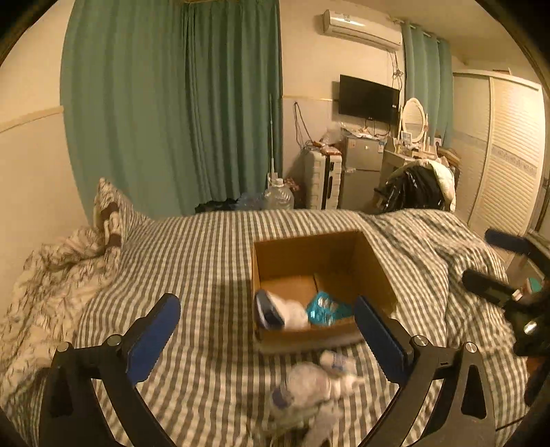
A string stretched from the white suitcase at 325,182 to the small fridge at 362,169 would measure 0.39 metres.
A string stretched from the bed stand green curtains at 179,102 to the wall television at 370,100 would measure 1.84 metres.
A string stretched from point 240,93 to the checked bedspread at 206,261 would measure 1.89 metres.
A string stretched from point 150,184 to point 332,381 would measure 1.30 metres.
